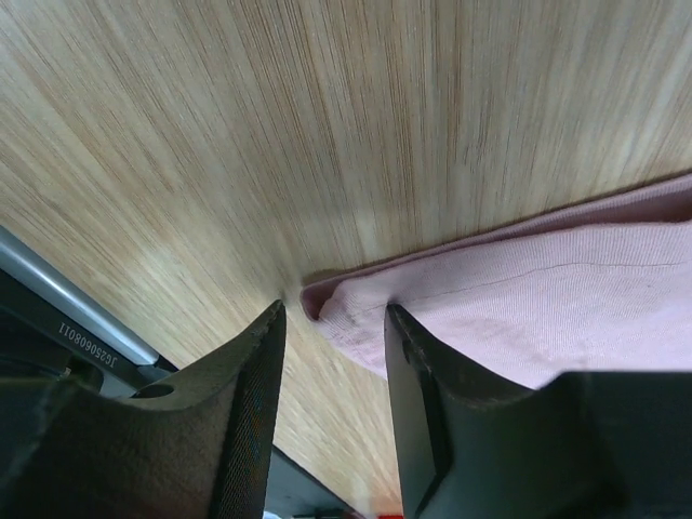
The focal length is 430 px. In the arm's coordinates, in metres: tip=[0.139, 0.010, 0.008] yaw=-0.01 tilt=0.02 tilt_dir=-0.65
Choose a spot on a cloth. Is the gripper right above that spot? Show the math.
Cloth: at (582, 287)
Spot straight below the gripper: (337, 311)
Offset right in the picture ≈ 0.082 m
Offset up in the picture ≈ 0.013 m
Picture right, in the arm's axes = (cos(yaw), sin(yaw)) = (cos(-0.01), sin(-0.01)) = (1.000, -0.010)
Picture up, in the arm's axes = (-sin(yaw), cos(yaw)) = (0.010, 1.000)
Move = offset right × picture right + offset up × picture up = 0.082 × (1.000, -0.010) + 0.013 × (0.010, 1.000) = (0.082, 0.012) m
Target = tip + move = (0.139, 0.010) + (0.082, 0.012) = (0.221, 0.022) m
Distance to move = √(0.082² + 0.012²) = 0.083 m
Lined up (within 0.02 m)? 0.083 ≥ 0.02, so no
